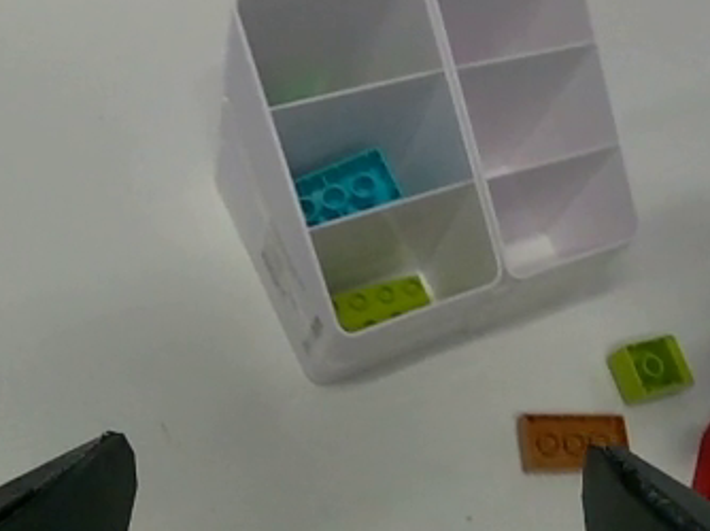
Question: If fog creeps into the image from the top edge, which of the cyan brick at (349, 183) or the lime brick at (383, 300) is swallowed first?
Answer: the cyan brick

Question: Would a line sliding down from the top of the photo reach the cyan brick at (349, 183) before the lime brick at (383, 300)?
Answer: yes

